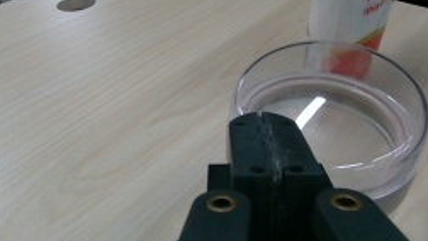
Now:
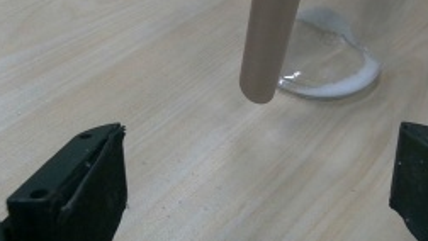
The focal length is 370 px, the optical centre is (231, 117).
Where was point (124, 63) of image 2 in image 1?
out of view
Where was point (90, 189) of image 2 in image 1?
on the gripper
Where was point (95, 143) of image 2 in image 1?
on the gripper
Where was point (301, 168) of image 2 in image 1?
out of view
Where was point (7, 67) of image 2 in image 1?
out of view
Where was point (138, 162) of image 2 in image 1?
out of view
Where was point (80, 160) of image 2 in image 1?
on the gripper
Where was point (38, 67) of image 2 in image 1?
out of view
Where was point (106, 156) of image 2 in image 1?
on the gripper
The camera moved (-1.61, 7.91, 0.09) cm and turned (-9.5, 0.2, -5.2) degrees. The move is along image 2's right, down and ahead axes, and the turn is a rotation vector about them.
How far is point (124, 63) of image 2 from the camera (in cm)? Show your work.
Match in image 1: out of view, so can't triangulate
Depth by eye: about 21.2 cm
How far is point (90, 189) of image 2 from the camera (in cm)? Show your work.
Match in image 1: it moves with the camera, so can't triangulate
Depth by eye: about 7.3 cm
